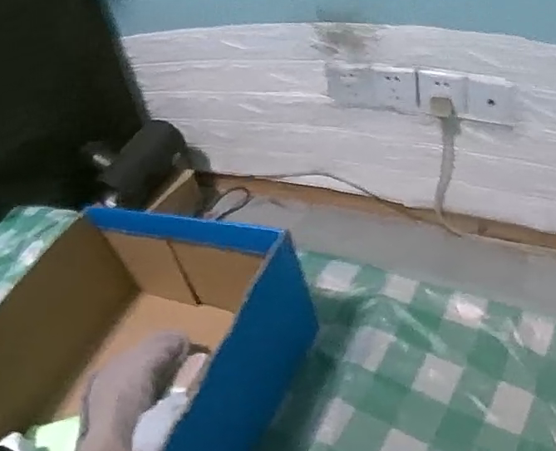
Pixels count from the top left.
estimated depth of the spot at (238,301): 45.1 centimeters
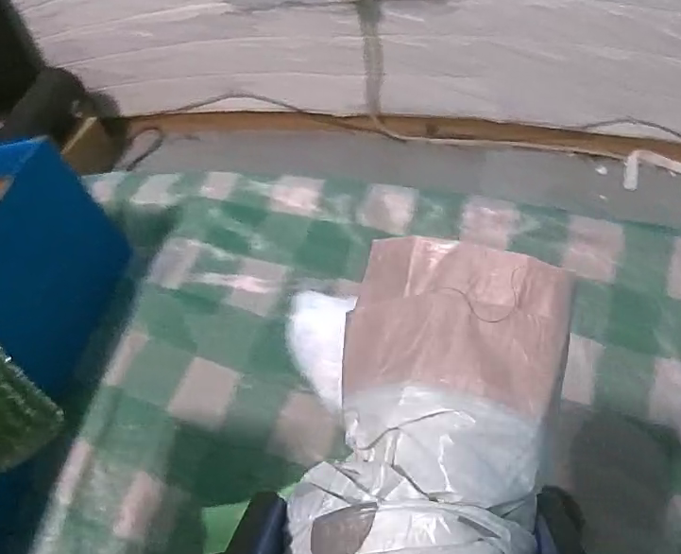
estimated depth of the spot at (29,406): 18.0 centimeters
